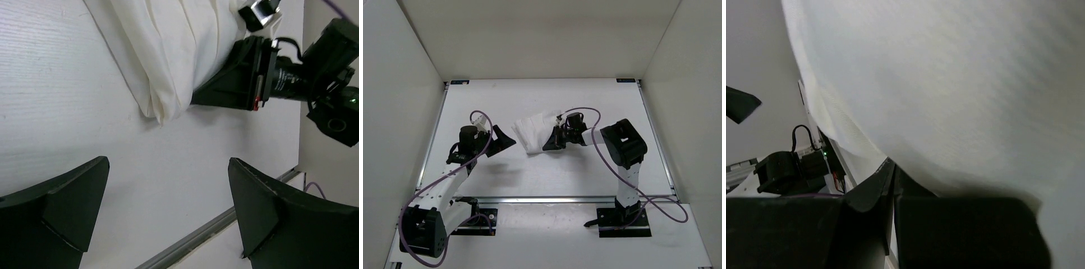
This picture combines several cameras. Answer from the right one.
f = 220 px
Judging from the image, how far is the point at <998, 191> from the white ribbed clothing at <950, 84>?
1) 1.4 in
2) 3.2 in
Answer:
1
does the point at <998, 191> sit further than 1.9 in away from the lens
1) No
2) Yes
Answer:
2
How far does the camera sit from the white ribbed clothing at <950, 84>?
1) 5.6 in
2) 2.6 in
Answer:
2
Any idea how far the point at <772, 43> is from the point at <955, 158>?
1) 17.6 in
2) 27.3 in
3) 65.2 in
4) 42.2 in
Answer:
2
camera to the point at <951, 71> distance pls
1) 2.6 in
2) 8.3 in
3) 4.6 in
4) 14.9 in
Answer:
1
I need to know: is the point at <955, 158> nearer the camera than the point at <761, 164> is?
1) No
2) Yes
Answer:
2
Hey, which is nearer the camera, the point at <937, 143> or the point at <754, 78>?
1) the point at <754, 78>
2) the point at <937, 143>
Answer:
2
